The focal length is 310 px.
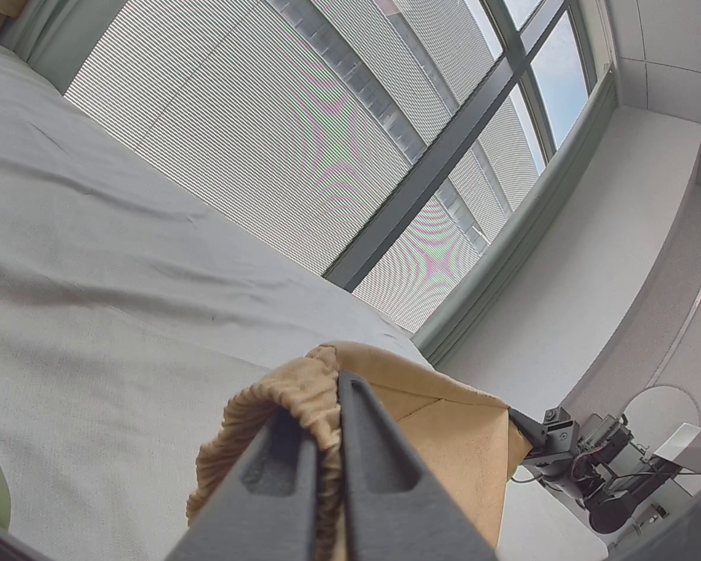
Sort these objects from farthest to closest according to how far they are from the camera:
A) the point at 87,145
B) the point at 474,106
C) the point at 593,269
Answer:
the point at 593,269, the point at 474,106, the point at 87,145

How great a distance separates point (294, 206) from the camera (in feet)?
4.013

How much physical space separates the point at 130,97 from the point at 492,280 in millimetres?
2024

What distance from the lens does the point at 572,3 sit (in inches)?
48.59

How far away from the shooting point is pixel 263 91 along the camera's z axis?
0.904 m

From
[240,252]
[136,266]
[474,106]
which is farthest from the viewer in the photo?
[474,106]

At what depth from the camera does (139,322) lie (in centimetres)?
30.8

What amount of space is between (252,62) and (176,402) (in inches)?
40.59

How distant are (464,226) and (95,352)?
1.788m

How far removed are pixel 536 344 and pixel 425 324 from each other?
725 millimetres

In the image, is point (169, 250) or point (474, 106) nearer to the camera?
point (169, 250)

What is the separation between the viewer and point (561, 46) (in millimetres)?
1413

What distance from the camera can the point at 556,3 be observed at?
1.154m

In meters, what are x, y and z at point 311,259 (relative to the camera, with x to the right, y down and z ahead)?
(-0.181, -0.094, 1.424)

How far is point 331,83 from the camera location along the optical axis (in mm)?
1001

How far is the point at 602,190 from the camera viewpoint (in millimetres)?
1738

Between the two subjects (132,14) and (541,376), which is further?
(541,376)

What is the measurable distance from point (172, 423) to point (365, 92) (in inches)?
49.04

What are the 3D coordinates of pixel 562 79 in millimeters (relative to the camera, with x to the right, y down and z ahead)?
(1506, -1279, 1564)

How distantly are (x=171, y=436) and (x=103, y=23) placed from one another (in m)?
0.995

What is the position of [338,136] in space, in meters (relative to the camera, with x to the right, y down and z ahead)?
(-0.041, -0.578, 1.146)

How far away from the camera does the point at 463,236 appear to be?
1762 millimetres
